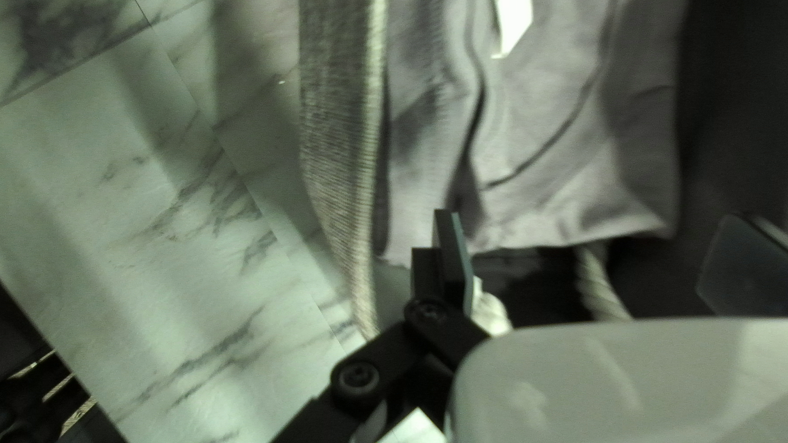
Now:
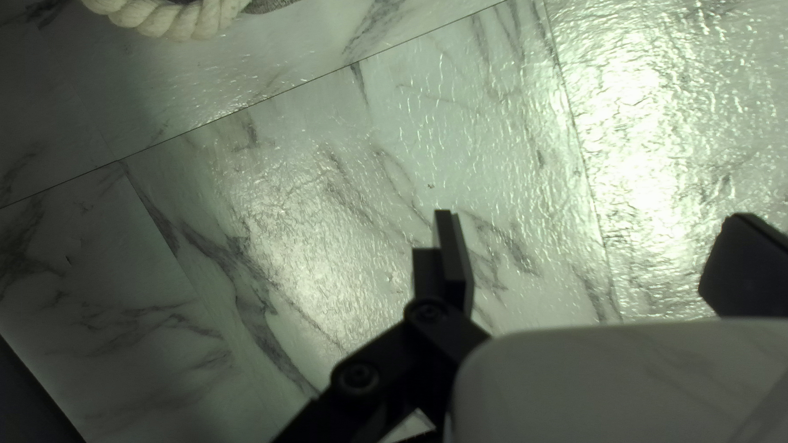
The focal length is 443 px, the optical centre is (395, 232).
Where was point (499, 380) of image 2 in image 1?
on the gripper
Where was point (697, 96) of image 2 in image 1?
out of view
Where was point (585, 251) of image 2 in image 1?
out of view
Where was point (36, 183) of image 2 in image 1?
out of view
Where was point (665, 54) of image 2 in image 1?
out of view
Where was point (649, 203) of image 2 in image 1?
out of view
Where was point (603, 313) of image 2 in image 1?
out of view
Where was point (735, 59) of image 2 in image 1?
out of view
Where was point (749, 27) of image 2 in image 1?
out of view
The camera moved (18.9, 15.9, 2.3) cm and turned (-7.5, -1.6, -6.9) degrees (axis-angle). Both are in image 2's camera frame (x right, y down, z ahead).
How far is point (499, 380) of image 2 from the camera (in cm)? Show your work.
Same point in image 1: it moves with the camera, so can't triangulate
Depth ≈ 7.0 cm
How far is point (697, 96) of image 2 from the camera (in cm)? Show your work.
Same point in image 1: out of view, so can't triangulate
Depth ≈ 30.8 cm
